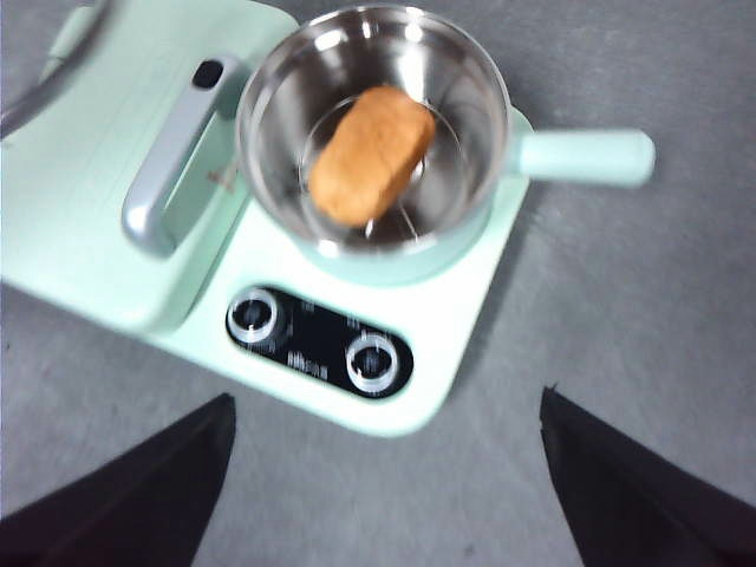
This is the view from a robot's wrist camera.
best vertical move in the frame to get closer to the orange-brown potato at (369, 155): up
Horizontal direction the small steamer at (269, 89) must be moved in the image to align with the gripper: right.
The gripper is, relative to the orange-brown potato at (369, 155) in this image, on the right.
